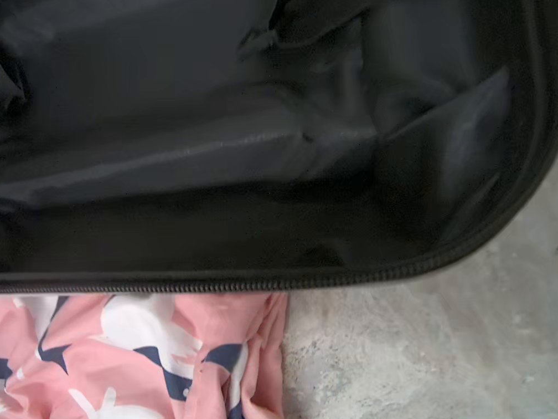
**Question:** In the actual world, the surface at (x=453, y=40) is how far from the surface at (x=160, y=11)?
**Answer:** Estimated: 20.2 cm.

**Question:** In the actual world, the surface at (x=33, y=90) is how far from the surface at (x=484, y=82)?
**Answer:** Estimated: 31.8 cm.

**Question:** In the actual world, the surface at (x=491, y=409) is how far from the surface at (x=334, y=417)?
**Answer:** Estimated: 7.7 cm.

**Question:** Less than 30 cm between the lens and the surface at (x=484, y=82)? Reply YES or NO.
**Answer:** YES

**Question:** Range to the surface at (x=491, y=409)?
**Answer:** Roughly 18.7 cm.

